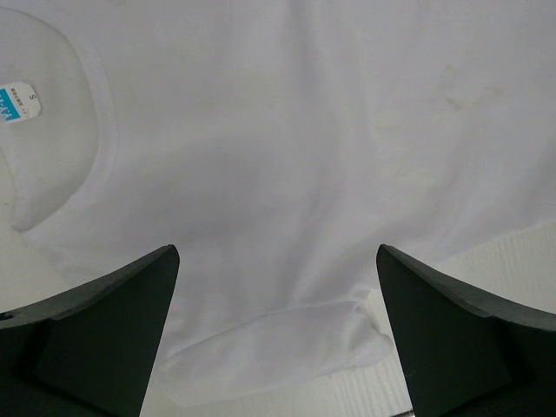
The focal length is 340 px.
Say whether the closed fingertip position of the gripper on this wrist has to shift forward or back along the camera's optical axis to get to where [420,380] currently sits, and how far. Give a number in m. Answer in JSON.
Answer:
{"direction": "back", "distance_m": 0.045}

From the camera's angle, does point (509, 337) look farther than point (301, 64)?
No

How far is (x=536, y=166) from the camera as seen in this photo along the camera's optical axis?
26.6cm

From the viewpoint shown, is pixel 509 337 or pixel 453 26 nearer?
pixel 509 337

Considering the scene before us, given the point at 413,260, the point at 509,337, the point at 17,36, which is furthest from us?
the point at 17,36

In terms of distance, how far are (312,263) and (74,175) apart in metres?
0.20

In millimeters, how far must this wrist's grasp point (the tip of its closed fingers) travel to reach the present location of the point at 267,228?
117

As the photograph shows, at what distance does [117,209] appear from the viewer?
26.1cm

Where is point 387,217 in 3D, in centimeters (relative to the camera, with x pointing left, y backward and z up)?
(-8.4, -26.8, -0.3)

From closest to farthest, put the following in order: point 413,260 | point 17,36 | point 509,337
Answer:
point 509,337, point 413,260, point 17,36

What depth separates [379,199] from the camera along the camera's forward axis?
0.27 m

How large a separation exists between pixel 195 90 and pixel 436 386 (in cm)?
24.2

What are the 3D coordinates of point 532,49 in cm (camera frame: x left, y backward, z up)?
(-19.3, -25.8, 12.6)

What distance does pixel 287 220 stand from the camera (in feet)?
0.87

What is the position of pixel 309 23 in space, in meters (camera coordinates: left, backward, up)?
(-0.022, -0.256, 0.144)

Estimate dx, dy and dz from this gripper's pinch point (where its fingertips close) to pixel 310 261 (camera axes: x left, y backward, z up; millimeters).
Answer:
(-26, -120, -21)

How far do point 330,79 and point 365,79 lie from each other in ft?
0.09

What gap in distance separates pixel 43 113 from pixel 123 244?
4.55 inches

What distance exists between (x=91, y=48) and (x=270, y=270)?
215 mm

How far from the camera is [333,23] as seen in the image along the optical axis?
0.840 ft

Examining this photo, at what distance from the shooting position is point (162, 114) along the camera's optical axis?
25.8 cm

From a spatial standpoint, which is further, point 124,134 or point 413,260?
point 124,134

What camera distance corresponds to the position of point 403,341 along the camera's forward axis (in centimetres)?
12.0

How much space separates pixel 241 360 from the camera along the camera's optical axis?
27.4 cm

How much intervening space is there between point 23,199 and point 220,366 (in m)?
0.20

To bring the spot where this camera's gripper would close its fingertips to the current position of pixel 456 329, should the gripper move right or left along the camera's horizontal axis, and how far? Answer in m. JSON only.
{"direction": "right", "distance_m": 0.045}

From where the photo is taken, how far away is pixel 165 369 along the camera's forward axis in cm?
27.4
